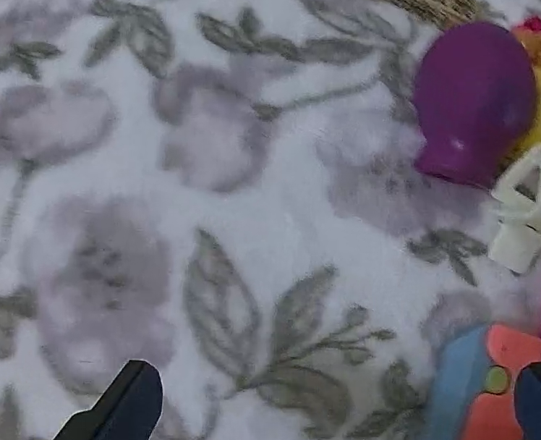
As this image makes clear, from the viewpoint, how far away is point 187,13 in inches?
7.71

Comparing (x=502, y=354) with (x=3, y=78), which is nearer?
(x=502, y=354)

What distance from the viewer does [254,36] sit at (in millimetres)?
194

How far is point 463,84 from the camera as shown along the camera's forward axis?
0.470ft

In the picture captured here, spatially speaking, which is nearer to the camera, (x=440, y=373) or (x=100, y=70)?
(x=440, y=373)

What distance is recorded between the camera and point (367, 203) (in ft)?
0.57

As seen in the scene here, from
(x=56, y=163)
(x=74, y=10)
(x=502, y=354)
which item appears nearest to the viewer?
(x=502, y=354)

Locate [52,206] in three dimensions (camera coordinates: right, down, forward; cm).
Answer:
(-8.8, -0.6, 16.4)

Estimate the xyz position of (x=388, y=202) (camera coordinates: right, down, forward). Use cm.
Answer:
(4.7, -0.7, 17.5)

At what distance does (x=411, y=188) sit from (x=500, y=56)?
6.6 cm

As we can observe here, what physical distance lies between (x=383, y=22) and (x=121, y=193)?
148 millimetres

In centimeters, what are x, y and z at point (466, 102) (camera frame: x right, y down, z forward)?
(6.9, -4.3, 14.4)

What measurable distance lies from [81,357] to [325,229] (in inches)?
4.14

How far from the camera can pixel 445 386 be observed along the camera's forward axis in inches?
5.61

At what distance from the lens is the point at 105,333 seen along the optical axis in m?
0.15

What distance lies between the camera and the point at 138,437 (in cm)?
9.7

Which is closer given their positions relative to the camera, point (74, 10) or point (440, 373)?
point (440, 373)

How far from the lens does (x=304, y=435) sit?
0.15 meters

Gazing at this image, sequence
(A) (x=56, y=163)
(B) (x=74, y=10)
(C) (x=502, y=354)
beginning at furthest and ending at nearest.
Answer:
(B) (x=74, y=10)
(A) (x=56, y=163)
(C) (x=502, y=354)

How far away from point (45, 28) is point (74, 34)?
0.02 meters

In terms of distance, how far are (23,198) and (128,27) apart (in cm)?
9.2

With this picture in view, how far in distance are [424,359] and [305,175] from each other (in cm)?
8.6

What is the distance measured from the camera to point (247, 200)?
171 mm
